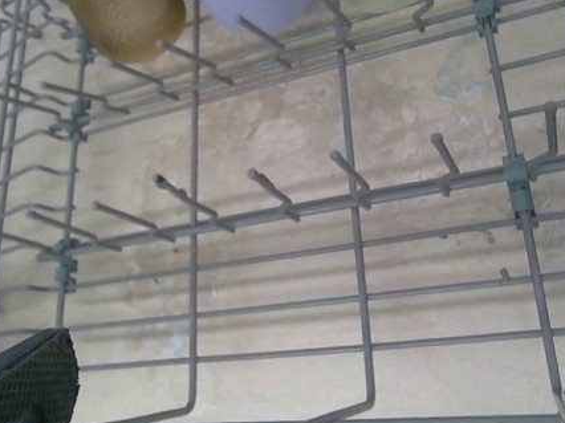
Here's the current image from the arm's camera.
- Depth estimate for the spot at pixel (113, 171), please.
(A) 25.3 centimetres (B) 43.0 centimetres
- B
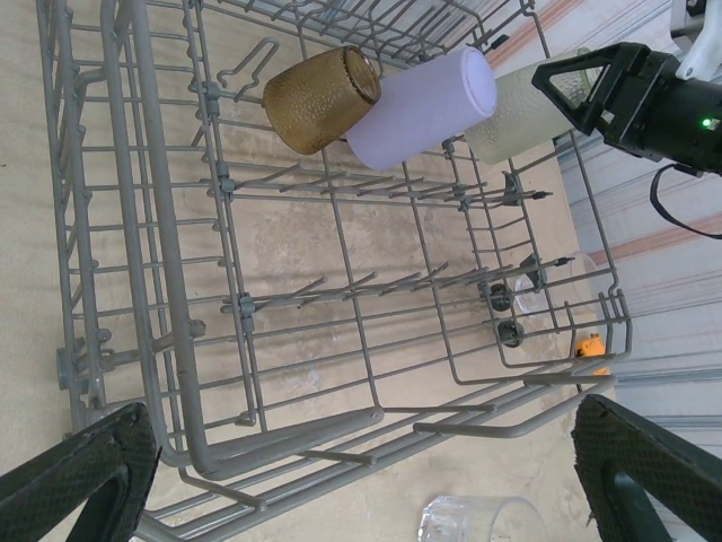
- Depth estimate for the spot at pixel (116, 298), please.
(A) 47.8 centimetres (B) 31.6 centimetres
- B
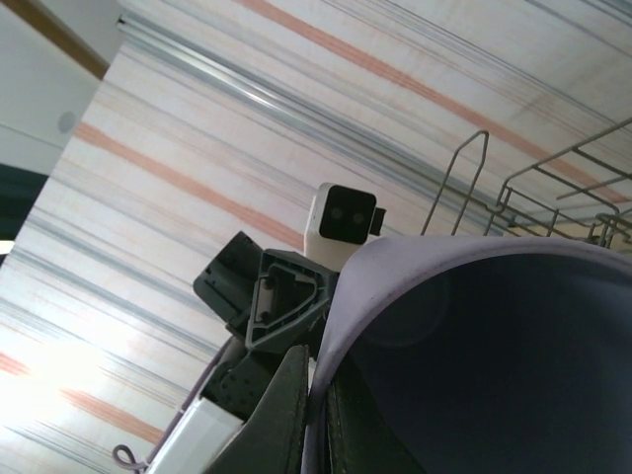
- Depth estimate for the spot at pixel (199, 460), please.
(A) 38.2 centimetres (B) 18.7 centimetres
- A
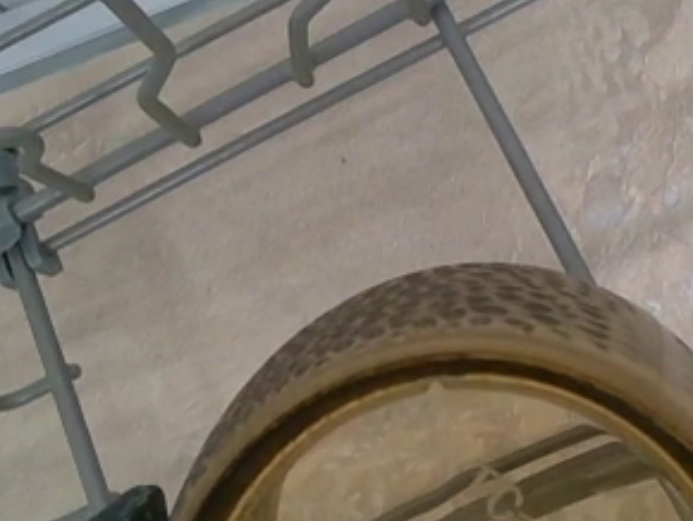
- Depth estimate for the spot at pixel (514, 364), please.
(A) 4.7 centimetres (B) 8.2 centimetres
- B
